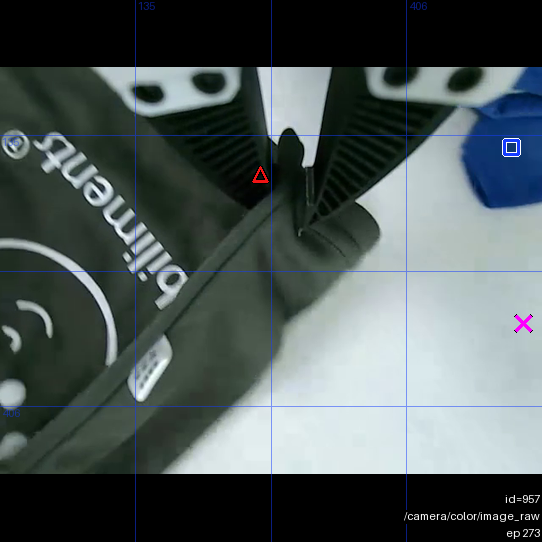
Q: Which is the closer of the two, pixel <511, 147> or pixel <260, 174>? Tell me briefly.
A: Pixel <260, 174> is nearer.
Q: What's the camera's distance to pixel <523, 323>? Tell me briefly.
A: Maybe 206 millimeters.
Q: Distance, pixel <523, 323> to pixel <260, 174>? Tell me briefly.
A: Just about 180 millimeters.
